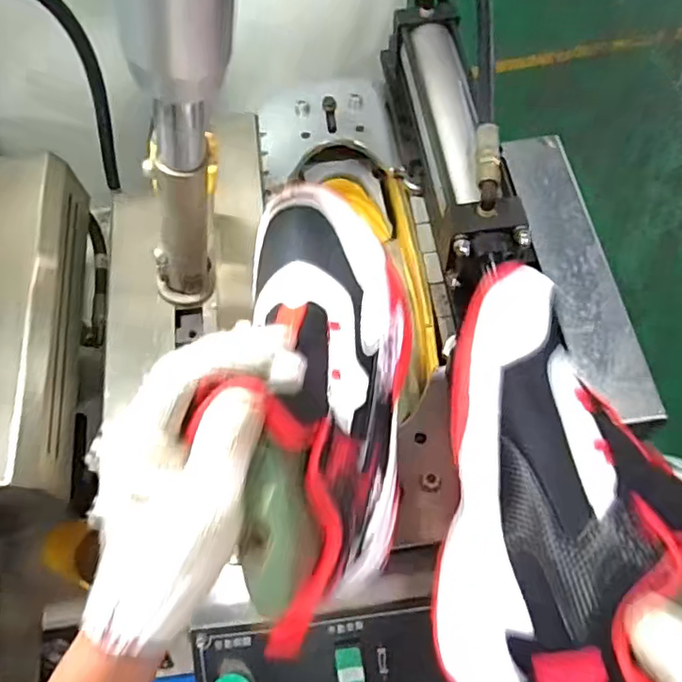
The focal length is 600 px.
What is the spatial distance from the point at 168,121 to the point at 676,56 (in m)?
2.362

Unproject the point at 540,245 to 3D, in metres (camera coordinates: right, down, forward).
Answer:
(0.216, -0.103, 0.645)

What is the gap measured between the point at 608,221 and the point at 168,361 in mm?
1831

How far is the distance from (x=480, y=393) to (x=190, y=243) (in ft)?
0.771

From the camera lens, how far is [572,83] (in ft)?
6.006

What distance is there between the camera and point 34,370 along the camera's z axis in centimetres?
53.3

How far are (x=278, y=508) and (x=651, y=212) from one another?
1.848 m

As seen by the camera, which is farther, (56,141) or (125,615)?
(56,141)

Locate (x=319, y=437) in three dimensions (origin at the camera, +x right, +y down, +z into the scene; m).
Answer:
(-0.012, 0.053, 0.326)

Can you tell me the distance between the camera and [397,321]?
40.3 cm

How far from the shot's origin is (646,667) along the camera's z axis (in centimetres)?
29.6

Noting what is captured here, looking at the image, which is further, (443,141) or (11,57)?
(11,57)

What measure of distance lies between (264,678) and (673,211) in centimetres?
176.3

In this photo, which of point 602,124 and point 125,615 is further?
point 602,124

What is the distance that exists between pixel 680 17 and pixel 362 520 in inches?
102.14

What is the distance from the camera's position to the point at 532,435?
0.350 metres

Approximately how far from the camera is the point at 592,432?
34.1cm

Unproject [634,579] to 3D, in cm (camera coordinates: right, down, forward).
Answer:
(15.0, 12.2, 30.4)

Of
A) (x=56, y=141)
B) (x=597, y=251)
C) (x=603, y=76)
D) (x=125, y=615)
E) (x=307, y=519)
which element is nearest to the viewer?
(x=125, y=615)

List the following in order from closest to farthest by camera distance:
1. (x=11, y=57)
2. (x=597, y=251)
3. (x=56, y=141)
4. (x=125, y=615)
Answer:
(x=125, y=615)
(x=597, y=251)
(x=11, y=57)
(x=56, y=141)

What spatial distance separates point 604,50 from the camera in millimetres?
2208

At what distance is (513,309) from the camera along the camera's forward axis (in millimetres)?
380

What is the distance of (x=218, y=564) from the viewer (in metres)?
0.295
